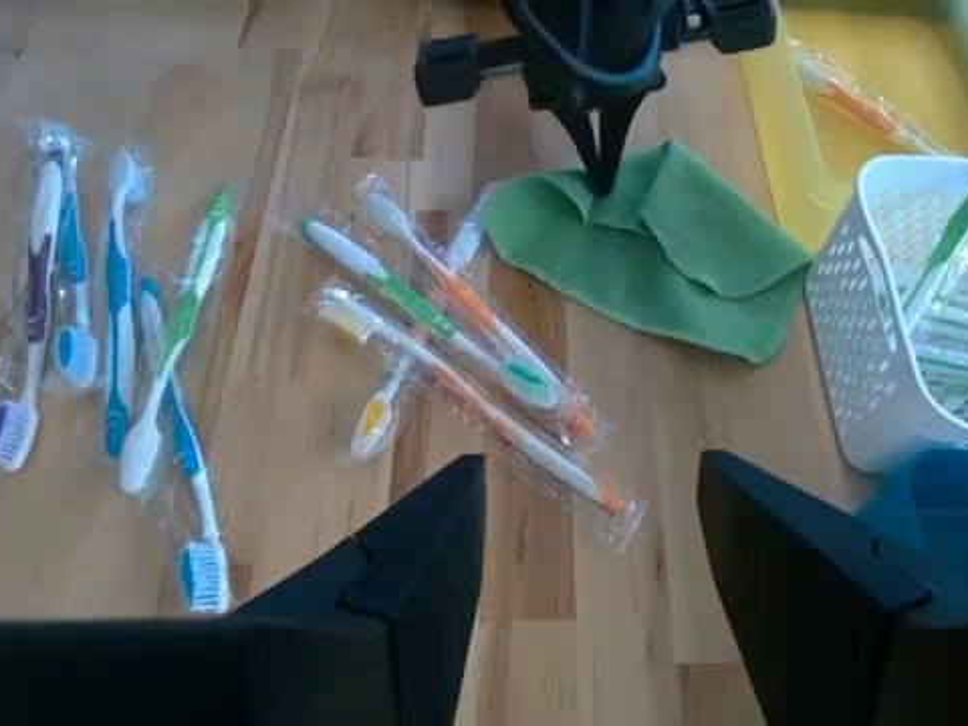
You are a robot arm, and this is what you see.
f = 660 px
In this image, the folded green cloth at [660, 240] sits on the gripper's right.
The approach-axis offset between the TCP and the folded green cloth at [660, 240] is 285 millimetres.
